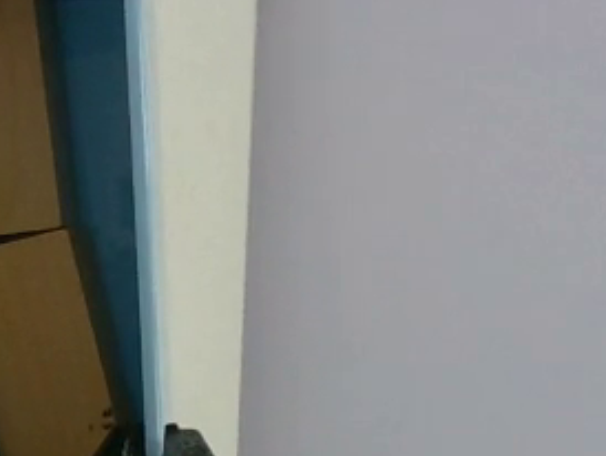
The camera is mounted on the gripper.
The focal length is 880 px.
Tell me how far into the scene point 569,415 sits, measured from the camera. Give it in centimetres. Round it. 60 cm
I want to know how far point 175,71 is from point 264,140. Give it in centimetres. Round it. 24 cm
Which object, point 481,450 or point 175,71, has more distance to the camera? point 481,450
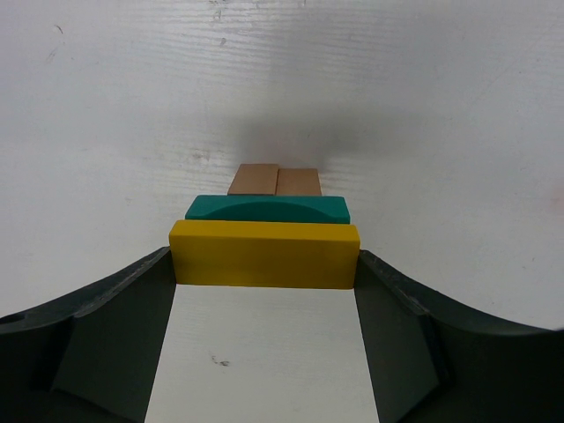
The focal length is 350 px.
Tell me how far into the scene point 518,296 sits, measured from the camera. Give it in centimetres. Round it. 26 cm
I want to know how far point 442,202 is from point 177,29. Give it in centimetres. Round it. 19 cm
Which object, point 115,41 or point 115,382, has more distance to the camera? point 115,41
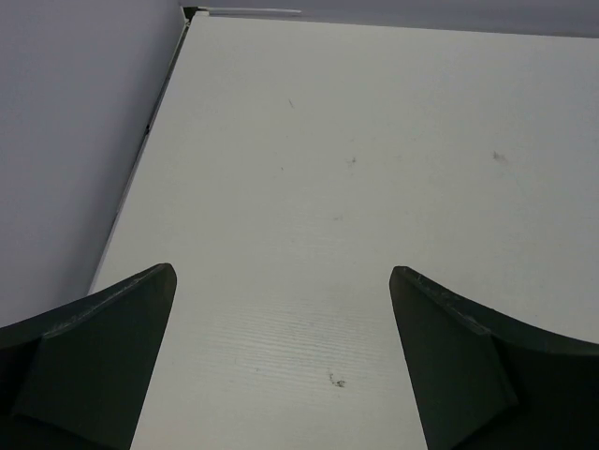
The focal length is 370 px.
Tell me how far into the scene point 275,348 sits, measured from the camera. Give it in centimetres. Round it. 38 cm
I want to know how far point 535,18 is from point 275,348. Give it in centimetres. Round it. 66 cm
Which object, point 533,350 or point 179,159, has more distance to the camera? point 179,159
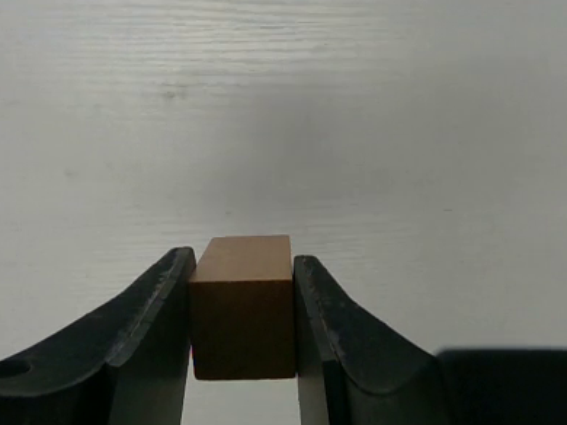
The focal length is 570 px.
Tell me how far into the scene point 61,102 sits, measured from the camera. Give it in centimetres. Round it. 25 cm
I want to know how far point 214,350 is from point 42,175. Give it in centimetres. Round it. 17 cm
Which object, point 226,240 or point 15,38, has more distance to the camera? point 15,38
